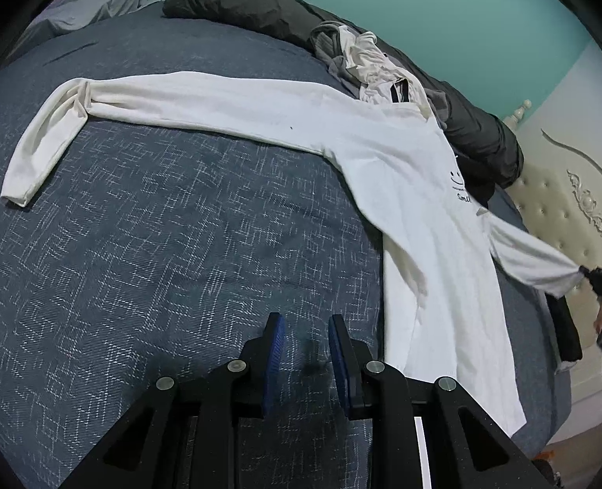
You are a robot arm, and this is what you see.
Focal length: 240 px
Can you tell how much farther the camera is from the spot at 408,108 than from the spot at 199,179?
0.288 m
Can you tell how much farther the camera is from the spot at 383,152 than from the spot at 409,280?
0.115 m
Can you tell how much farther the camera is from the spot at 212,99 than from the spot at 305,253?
0.032 m
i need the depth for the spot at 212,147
0.194 m
